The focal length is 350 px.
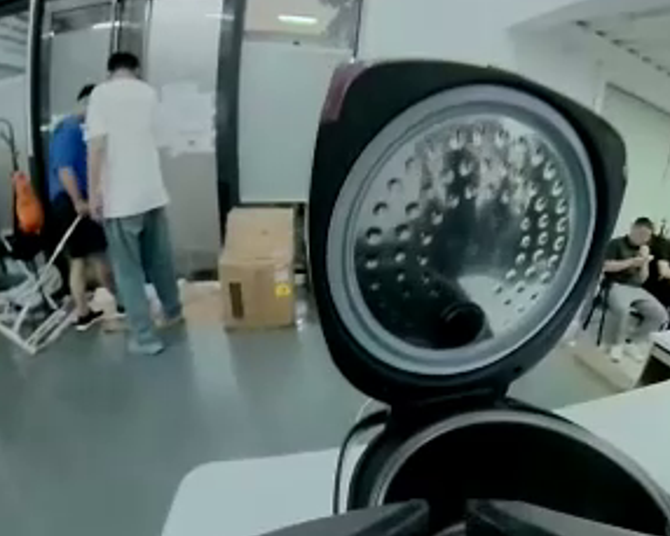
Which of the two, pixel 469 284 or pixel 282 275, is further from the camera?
pixel 282 275

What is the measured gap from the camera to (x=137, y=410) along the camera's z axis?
1.740 metres

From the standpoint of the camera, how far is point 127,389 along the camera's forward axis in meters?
1.900

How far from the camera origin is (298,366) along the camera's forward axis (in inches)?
80.23

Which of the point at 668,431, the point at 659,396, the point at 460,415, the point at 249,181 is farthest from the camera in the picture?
the point at 249,181

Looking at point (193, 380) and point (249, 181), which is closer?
point (193, 380)

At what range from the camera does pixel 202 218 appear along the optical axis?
300.3cm

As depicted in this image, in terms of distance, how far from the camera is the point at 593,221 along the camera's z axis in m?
0.250

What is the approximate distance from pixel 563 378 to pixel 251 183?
2.748 meters

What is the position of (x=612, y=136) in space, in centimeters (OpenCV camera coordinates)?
(20.3, -11.2, 21.4)

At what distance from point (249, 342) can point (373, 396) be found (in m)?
2.138

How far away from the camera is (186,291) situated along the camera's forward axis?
9.707 feet

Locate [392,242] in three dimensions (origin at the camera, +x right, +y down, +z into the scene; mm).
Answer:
(38, -18, 241)

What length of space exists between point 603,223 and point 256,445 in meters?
1.614

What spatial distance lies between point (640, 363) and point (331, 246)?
3.182 meters

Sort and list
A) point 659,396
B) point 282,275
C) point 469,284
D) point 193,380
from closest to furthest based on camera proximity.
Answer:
point 469,284 < point 659,396 < point 193,380 < point 282,275

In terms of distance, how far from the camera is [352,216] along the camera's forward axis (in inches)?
8.82

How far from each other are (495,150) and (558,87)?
347.3 cm

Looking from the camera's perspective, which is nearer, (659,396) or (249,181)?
(659,396)

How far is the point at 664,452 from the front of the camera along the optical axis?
0.375 meters

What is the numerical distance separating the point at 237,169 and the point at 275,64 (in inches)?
33.77

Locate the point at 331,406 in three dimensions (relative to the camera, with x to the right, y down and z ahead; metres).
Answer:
(-0.039, 0.679, 1.696)

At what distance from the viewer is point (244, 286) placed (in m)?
2.329
